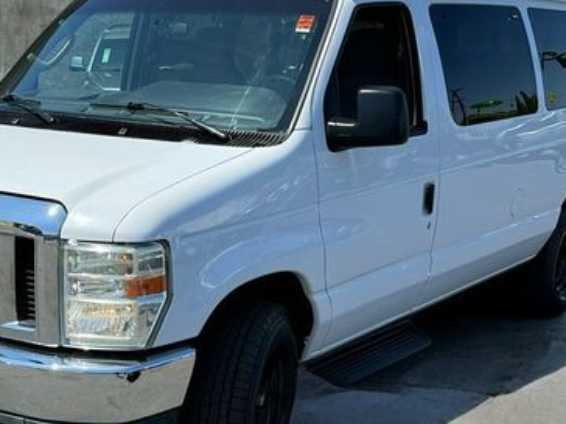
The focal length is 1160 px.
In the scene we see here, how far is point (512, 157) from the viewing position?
6340mm

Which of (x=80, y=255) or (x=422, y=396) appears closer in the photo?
(x=80, y=255)

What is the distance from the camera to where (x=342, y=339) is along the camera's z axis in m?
5.18

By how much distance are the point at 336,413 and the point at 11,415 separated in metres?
2.04

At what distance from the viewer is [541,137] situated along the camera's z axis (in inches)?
263

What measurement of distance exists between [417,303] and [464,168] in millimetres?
709

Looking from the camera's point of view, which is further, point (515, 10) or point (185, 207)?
point (515, 10)

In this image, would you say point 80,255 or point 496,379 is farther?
point 496,379

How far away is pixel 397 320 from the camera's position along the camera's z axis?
5731 mm

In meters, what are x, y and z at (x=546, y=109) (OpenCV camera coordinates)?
(1.51, -0.59, 6.78)

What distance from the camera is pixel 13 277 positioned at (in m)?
3.95

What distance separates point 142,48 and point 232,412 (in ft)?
5.84

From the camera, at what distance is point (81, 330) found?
3.93 metres

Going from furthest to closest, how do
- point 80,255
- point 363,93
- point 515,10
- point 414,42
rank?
point 515,10 > point 414,42 > point 363,93 > point 80,255

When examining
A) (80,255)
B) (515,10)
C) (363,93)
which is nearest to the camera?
(80,255)

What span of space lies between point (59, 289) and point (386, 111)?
1555 millimetres

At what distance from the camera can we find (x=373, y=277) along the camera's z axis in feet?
17.1

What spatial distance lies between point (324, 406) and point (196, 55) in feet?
6.11

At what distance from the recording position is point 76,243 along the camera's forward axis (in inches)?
152

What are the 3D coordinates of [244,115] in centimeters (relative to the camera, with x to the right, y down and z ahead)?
(-16, -39, 473)

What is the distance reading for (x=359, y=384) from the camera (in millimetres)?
6036

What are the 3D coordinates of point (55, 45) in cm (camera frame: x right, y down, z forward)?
(-108, -79, 546)

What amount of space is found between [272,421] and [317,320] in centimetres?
46
